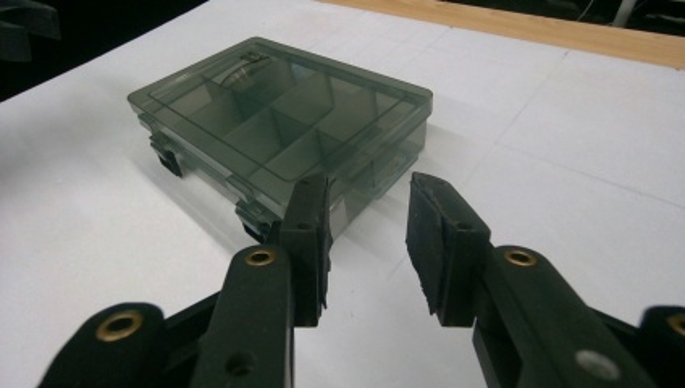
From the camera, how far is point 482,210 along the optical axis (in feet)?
0.724

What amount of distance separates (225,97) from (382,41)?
0.646 ft

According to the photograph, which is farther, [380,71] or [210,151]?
[380,71]

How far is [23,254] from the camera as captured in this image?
25.5 centimetres

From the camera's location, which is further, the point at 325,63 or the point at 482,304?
the point at 325,63

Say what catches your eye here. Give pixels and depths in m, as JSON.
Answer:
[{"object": "box", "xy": [278, 122], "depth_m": 0.247}]

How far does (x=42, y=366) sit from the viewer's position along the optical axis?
7.71 inches

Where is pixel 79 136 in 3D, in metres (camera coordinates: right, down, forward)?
(-0.261, -0.057, 0.348)

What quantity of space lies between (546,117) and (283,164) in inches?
8.07

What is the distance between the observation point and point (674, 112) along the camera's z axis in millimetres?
252

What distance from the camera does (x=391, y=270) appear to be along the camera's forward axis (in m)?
0.203

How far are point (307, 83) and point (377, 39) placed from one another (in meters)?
0.156

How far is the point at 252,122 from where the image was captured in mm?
249

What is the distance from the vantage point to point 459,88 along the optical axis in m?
0.309

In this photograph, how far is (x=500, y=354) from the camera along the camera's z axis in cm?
6.5

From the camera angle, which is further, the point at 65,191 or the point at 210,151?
the point at 65,191

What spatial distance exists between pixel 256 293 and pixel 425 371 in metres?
0.136

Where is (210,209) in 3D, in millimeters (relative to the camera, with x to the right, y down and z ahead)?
(-96, 11, 257)
